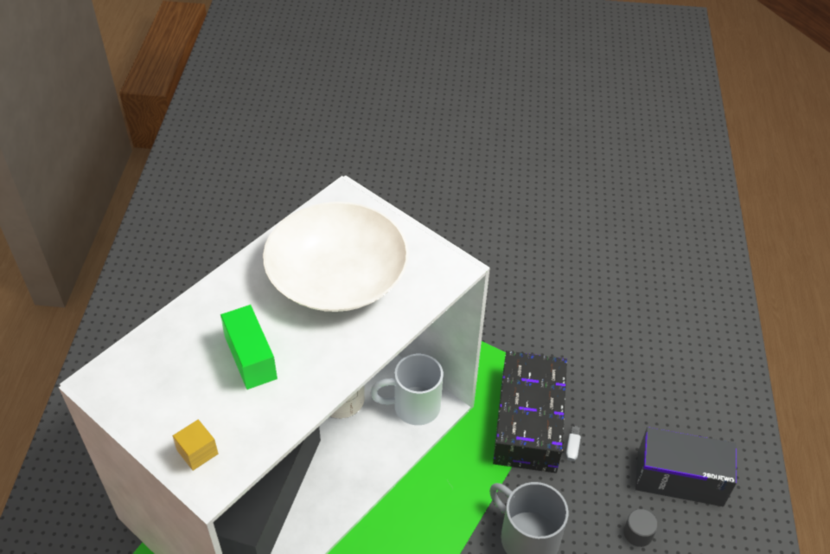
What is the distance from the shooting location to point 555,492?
52.21 inches

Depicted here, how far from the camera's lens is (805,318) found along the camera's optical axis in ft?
9.052

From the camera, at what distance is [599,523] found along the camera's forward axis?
138.9cm

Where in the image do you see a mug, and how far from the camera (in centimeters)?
[532,518], 138.8 centimeters

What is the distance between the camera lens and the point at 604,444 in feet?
4.837

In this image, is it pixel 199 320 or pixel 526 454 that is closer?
pixel 199 320

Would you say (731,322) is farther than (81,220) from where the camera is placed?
No

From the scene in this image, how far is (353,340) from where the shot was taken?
1183 millimetres

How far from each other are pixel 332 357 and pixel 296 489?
1.019ft

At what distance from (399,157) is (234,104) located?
1.219ft

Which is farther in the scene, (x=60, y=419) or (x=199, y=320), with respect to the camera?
(x=60, y=419)

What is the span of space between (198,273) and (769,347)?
1.700 metres

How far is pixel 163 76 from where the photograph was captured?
10.015ft

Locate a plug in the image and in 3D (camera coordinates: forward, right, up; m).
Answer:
(573,444), at (1.459, 0.238, -0.251)

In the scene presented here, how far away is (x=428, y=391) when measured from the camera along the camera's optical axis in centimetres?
141.5

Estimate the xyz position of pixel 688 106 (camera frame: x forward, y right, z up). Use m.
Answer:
(2.001, 0.564, 0.350)

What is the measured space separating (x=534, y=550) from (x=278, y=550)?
0.351 metres

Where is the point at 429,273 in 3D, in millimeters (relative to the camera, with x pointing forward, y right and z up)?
(1256, 18, 5)

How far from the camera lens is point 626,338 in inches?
63.25
